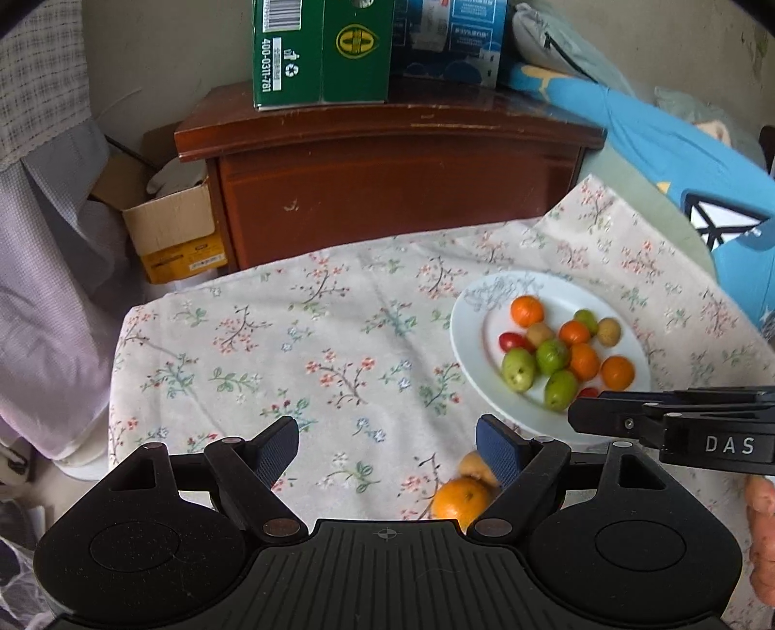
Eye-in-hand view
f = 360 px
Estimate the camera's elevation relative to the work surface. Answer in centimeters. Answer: 23.4 centimetres.
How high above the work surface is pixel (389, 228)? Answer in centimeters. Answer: 2.0 centimetres.
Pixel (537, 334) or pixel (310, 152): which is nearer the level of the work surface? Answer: Pixel (537, 334).
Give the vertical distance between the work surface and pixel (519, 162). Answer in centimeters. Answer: 9.8 centimetres.
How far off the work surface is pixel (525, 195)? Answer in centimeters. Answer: 5.0 centimetres.
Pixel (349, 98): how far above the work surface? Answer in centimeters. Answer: 17.0 centimetres.
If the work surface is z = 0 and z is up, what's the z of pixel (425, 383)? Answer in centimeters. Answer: 0.0 centimetres.
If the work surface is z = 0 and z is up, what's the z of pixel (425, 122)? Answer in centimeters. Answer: 14.6 centimetres.
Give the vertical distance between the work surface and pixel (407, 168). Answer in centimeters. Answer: 9.3 centimetres.
